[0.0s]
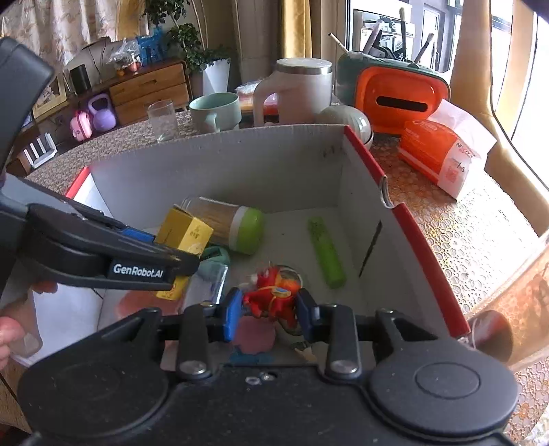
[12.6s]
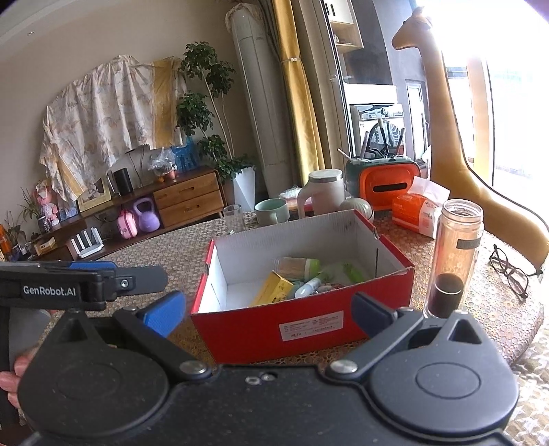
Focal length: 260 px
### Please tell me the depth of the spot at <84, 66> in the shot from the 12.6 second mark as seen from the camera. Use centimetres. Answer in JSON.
{"value_cm": 134.1}

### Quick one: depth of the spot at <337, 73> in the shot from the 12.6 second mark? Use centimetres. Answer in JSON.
{"value_cm": 147.3}

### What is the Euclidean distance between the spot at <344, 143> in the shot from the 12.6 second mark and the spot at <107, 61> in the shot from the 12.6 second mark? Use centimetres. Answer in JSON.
{"value_cm": 205.9}

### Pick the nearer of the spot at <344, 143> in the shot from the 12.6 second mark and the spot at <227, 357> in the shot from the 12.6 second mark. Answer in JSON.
{"value": "spot at <227, 357> in the shot from the 12.6 second mark"}

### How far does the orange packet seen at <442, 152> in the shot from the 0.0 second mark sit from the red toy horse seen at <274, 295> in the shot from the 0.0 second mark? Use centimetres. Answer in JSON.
{"value_cm": 31.6}

